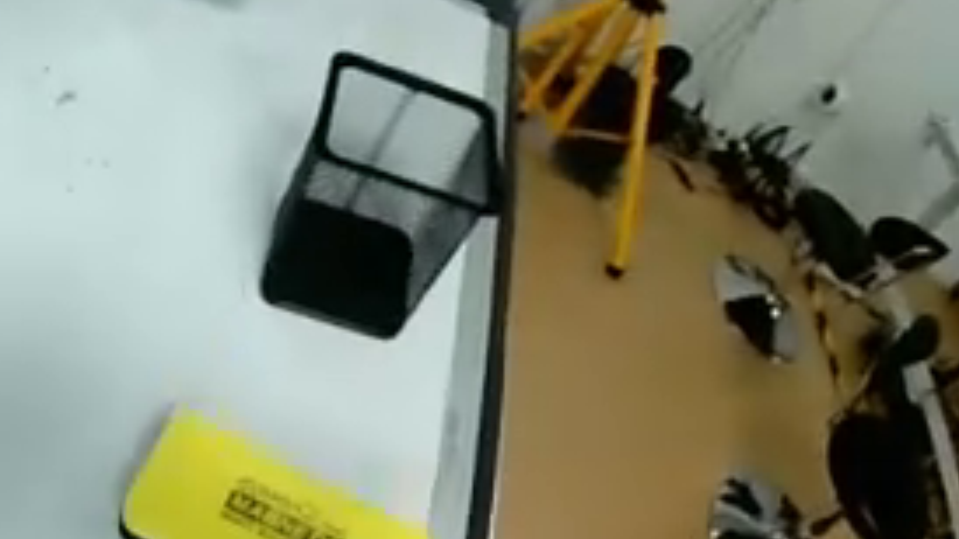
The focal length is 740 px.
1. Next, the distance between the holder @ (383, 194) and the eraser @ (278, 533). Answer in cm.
13.4cm
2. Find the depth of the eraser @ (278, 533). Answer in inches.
9.9in
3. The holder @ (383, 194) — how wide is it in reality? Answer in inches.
2.9in
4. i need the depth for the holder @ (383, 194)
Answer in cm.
28.6cm
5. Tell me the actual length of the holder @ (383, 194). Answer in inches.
4.8in
